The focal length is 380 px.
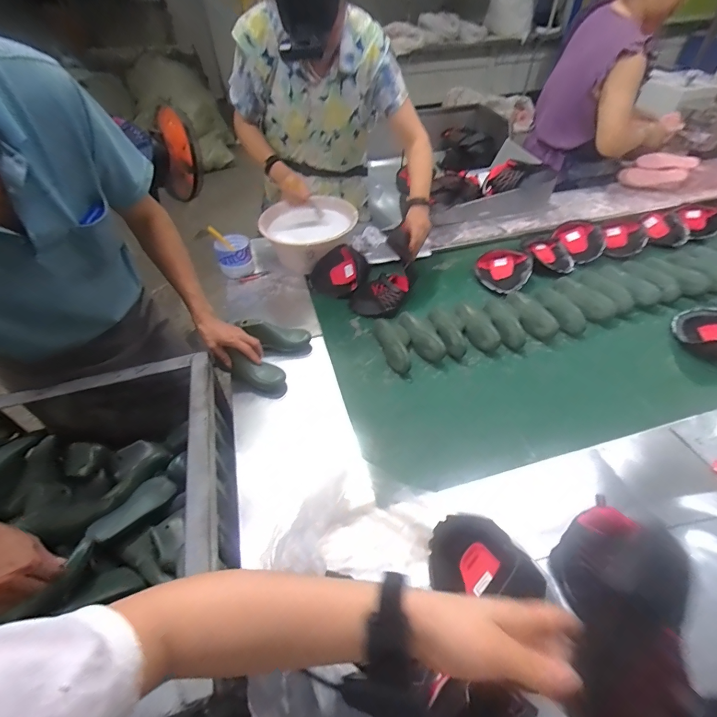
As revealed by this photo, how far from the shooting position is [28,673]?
0.21 meters

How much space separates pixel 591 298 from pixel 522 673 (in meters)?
1.01

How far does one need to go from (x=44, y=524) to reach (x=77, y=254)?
55.7cm

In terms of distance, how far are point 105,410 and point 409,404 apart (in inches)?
29.49

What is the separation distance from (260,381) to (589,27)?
1741 millimetres

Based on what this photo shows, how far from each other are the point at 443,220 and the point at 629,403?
0.82 metres

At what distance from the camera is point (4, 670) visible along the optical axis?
0.663 ft

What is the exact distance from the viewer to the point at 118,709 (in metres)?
0.24

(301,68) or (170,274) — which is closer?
(170,274)

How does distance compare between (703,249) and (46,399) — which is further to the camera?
(703,249)

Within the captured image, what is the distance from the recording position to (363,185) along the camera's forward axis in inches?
53.77

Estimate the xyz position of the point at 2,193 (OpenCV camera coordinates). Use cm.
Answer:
(-48.3, -22.3, 51.5)

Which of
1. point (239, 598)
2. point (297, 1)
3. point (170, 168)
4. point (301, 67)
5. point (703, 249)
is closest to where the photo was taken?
point (239, 598)

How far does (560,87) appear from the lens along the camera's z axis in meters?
1.50

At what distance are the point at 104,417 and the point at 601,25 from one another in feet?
6.73

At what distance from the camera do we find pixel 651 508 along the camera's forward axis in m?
0.65

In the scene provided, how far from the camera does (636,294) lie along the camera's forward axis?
106.7 cm

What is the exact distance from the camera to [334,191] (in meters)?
1.34

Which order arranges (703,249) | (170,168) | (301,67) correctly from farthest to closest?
(170,168)
(703,249)
(301,67)

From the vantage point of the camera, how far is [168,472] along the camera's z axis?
85.1cm

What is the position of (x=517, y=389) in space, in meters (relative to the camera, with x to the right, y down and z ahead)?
(0.386, 0.075, 0.922)

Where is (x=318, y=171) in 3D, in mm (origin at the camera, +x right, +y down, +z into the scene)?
(-134, -619, 1259)

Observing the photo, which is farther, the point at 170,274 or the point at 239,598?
the point at 170,274
